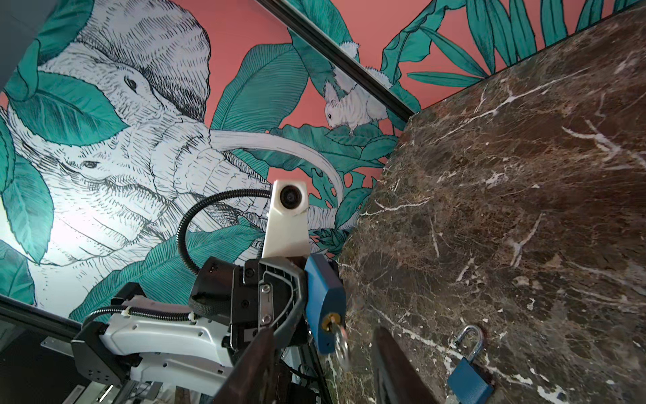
What distance is the blue padlock @ (x=472, y=390) from the robot's fingertips? Round it.
=> ~10 inches
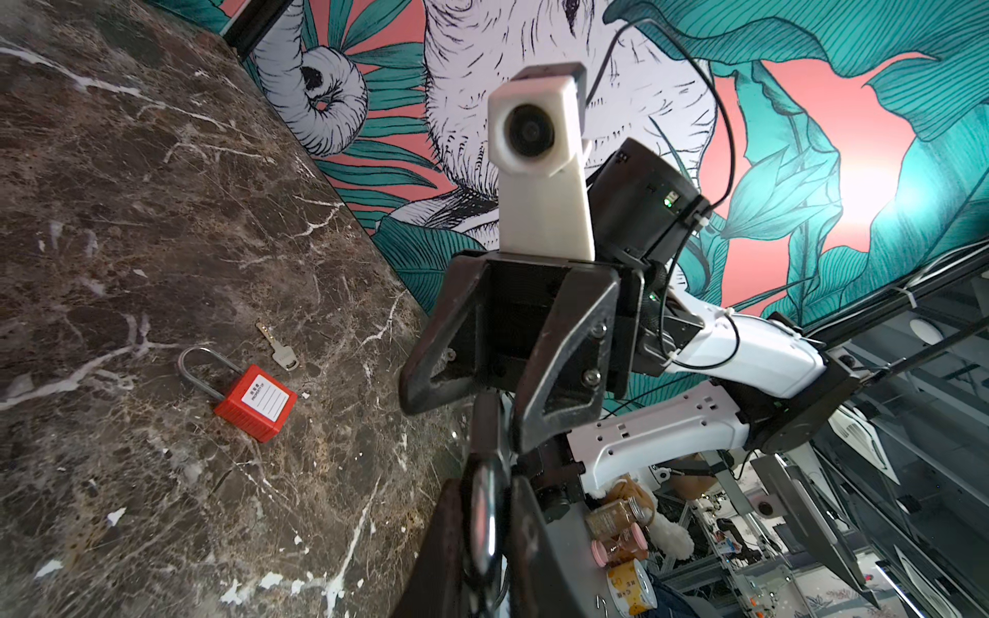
What distance is the red plastic-cased padlock from the robot's fingertips? Round it.
=> ~10 inches
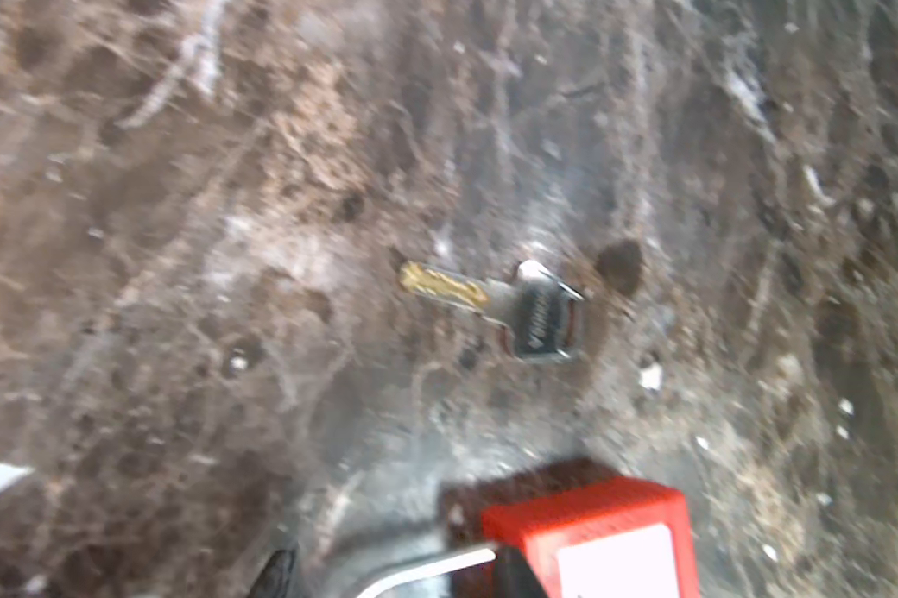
What distance is the key from the robot's fingertips? Round it.
=> ~3 inches
